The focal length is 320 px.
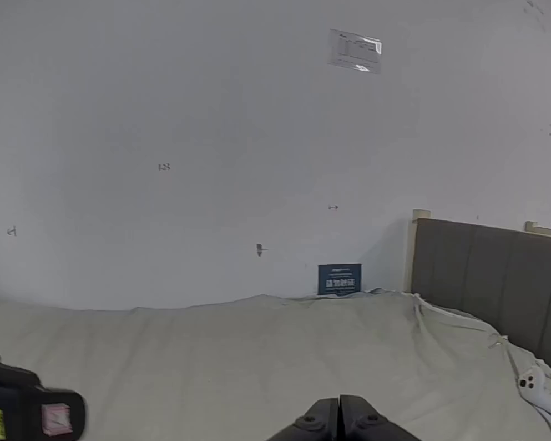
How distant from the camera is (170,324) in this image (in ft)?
2.758

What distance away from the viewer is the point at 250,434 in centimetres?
40.3

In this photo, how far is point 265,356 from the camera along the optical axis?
650mm

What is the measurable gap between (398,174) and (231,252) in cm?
71.3

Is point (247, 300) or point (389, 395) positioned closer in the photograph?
point (389, 395)

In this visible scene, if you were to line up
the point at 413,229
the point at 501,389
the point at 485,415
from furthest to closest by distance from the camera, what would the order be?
the point at 413,229 > the point at 501,389 > the point at 485,415

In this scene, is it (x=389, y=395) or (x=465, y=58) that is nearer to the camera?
(x=389, y=395)

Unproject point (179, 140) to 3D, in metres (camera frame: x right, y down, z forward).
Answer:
(-0.332, -0.274, 1.046)

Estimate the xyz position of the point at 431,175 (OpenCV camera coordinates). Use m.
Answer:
(0.649, -0.205, 1.219)

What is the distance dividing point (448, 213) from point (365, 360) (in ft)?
3.020

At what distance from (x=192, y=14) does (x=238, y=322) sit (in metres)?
1.076

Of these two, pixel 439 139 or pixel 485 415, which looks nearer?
pixel 485 415

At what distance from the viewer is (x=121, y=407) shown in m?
0.451

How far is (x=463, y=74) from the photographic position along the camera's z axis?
1.218 meters

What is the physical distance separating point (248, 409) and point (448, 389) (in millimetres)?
365

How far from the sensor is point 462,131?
1.234 metres

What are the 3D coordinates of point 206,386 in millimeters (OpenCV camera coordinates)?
(-143, 303, 534)

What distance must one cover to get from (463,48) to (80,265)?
186.1 centimetres

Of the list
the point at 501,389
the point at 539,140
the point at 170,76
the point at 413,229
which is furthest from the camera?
the point at 539,140

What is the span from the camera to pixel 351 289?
1.186m

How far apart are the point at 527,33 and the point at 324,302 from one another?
1.978m

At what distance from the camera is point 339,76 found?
1125 mm

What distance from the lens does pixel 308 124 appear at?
111.9cm
